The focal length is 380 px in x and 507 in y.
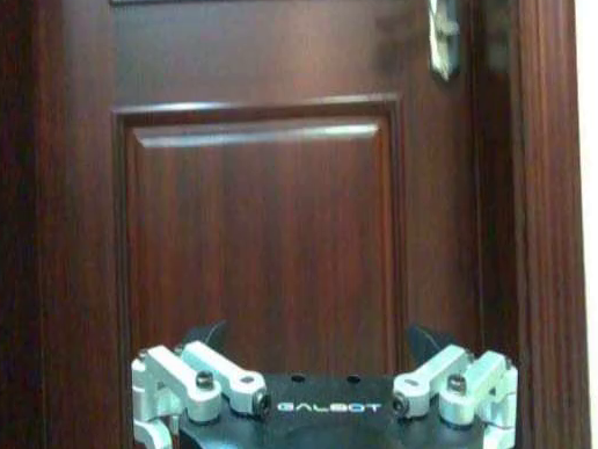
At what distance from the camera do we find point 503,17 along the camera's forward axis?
1.607 feet

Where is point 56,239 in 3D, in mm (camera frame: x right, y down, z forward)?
(-354, 16, 546)

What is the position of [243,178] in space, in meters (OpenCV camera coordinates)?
(-0.082, -0.053, 0.561)

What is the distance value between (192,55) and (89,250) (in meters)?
0.263

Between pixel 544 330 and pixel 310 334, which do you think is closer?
pixel 544 330

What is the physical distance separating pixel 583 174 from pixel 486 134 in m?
0.121

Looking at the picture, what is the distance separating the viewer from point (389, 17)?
566 millimetres

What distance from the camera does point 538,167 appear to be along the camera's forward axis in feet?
1.521

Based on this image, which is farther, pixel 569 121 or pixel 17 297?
pixel 17 297

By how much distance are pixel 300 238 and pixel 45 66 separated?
421 millimetres

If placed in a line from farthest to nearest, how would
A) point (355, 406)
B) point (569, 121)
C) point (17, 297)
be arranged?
1. point (17, 297)
2. point (569, 121)
3. point (355, 406)

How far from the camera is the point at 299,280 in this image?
56.6 cm

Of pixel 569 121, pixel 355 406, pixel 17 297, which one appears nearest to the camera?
pixel 355 406

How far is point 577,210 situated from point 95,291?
64.9 cm

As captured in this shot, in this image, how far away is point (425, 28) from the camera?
1.861 feet

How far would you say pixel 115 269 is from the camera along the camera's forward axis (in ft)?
1.814

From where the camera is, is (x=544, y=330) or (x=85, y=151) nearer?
(x=544, y=330)

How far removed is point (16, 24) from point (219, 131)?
293mm

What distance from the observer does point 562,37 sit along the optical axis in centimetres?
45.7

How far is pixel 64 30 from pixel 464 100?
1.978 ft

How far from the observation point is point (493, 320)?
533mm

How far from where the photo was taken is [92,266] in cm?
55.1

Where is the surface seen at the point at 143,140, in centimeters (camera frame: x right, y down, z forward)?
(-23.1, -9.3, 55.3)
